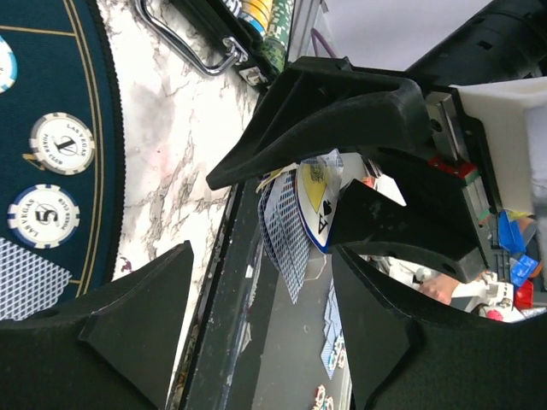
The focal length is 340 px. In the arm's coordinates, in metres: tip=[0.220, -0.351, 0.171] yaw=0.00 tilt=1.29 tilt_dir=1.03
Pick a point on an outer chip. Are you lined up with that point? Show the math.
Outer chip: at (44, 213)
Spot straight below the gripper: (72, 247)
Gap right in the picture: about -0.019 m
Gap up in the picture: about 0.022 m
Picture right, in the arm's axes = (cos(yaw), sin(yaw)) = (cos(0.00), sin(0.00)) = (1.000, 0.000)
Picture up, in the arm's axes = (-sin(yaw), cos(yaw)) = (0.000, 1.000)
Move = gap right * picture right + gap up * picture up = -0.019 * (1.000, 0.000) + 0.022 * (0.000, 1.000) = (-0.019, 0.022) m
Goal = tip + move = (0.220, -0.351) + (-0.019, 0.022) = (0.201, -0.329) m
Distance to move = sqrt((-0.019)^2 + 0.022^2) = 0.029 m
Lined up (within 0.02 m)? 0.029 >= 0.02, so no
